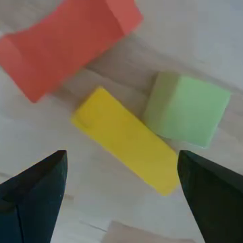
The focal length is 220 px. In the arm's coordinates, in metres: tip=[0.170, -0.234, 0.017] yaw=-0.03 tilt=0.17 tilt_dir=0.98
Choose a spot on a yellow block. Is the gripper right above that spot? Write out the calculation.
Yellow block: pixel (128, 140)
Spot straight below the gripper: (122, 155)
Offset right in the picture ~ 0.003 m
Offset up in the picture ~ 0.008 m
Picture right, in the arm's axes = (cos(yaw), sin(yaw)) = (cos(-0.03), sin(-0.03)) = (1.000, -0.030)
Picture up, in the arm's axes = (-sin(yaw), cos(yaw)) = (0.030, 1.000)
Move = offset right * picture right + offset up * picture up = 0.003 * (1.000, -0.030) + 0.008 * (0.030, 1.000) = (0.003, 0.008) m
Goal = tip + move = (0.170, -0.234) + (0.003, 0.008) = (0.173, -0.226) m
Distance to move = sqrt(0.003**2 + 0.008**2) = 0.009 m
Lined up (within 0.02 m)? 0.009 < 0.02, so yes
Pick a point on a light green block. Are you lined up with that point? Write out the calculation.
Light green block: pixel (187, 109)
Spot straight below the gripper: (122, 155)
Offset right in the picture ~ 0.027 m
Offset up in the picture ~ 0.026 m
Picture right, in the arm's axes = (cos(yaw), sin(yaw)) = (cos(-0.03), sin(-0.03)) = (1.000, -0.030)
Picture up, in the arm's axes = (-sin(yaw), cos(yaw)) = (0.030, 1.000)
Move = offset right * picture right + offset up * picture up = 0.027 * (1.000, -0.030) + 0.026 * (0.030, 1.000) = (0.028, 0.025) m
Goal = tip + move = (0.170, -0.234) + (0.028, 0.025) = (0.198, -0.209) m
Distance to move = sqrt(0.028**2 + 0.025**2) = 0.038 m
Lined up (within 0.02 m)? 0.038 >= 0.02, so no
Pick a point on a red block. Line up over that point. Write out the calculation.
Red block: pixel (63, 44)
Spot straight below the gripper: (122, 155)
Offset right in the picture ~ -0.029 m
Offset up in the picture ~ 0.054 m
Picture right, in the arm's axes = (cos(yaw), sin(yaw)) = (cos(-0.03), sin(-0.03)) = (1.000, -0.030)
Picture up, in the arm's axes = (-sin(yaw), cos(yaw)) = (0.030, 1.000)
Move = offset right * picture right + offset up * picture up = -0.029 * (1.000, -0.030) + 0.054 * (0.030, 1.000) = (-0.027, 0.055) m
Goal = tip + move = (0.170, -0.234) + (-0.027, 0.055) = (0.143, -0.179) m
Distance to move = sqrt((-0.027)**2 + 0.055**2) = 0.061 m
Lined up to begin with (within 0.02 m)? 0.061 >= 0.02, so no
